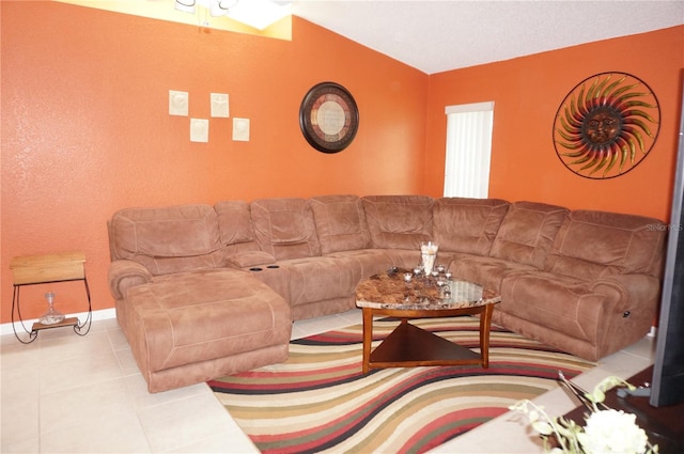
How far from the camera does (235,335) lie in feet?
8.67

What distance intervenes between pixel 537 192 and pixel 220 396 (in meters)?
3.67

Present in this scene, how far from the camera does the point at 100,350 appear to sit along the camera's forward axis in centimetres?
314

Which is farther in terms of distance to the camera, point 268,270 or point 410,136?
point 410,136

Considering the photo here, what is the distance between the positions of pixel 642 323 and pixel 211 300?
3.20m

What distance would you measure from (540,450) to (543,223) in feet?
7.86

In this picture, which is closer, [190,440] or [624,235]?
[190,440]

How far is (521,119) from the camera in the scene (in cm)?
460

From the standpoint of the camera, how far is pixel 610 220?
3.54 m

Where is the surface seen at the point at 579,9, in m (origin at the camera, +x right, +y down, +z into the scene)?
(1.91, -1.75, 3.45)

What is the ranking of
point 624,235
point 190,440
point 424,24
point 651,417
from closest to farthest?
point 651,417 → point 190,440 → point 624,235 → point 424,24

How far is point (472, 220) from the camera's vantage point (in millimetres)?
4504

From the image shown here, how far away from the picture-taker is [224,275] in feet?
11.0

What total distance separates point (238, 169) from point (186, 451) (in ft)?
9.42

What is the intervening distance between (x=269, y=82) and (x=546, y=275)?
3.21m

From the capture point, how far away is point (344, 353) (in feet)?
10.2

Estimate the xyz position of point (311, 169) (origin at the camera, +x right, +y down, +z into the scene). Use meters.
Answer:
(-0.34, -0.65, 4.84)

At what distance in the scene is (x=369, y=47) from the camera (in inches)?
199

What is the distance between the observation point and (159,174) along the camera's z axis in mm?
3938

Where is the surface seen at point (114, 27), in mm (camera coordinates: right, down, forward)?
(-1900, -1672, 3598)

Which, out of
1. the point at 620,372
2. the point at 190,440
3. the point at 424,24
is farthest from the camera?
the point at 424,24

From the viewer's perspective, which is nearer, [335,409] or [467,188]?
[335,409]

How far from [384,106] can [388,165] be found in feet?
2.37
